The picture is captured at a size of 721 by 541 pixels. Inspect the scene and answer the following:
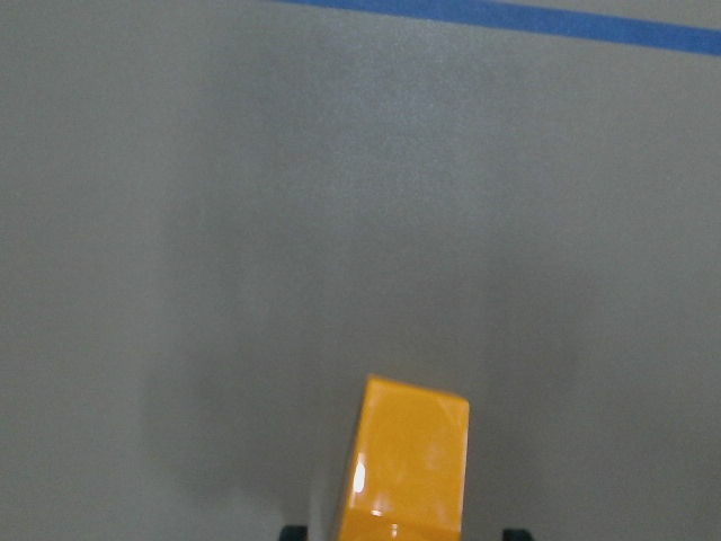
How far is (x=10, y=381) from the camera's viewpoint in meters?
0.172

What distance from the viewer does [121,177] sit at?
0.591ft

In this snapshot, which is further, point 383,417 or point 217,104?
point 217,104

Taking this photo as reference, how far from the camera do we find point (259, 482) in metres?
0.169

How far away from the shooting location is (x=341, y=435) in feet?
0.561

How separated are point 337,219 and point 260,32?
74mm

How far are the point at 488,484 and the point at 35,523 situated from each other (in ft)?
0.484

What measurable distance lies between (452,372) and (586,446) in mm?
51

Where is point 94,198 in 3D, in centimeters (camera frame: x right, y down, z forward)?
(-9.2, -2.4, 17.9)

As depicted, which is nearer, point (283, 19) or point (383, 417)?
point (383, 417)

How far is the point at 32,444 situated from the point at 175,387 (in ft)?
0.163

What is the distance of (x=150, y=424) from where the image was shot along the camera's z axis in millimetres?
171

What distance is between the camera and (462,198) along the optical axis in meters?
0.182

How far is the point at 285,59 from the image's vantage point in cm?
18.6

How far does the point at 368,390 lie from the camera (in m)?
0.155

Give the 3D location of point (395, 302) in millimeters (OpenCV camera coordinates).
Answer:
(12, 11, 177)

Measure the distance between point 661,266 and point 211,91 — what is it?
16.9 cm

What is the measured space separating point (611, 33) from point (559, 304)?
4.00 inches

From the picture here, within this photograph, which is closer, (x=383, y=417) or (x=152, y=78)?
(x=383, y=417)

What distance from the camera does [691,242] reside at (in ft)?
0.596

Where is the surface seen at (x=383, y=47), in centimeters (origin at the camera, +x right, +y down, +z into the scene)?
(0.8, -7.9, 18.7)
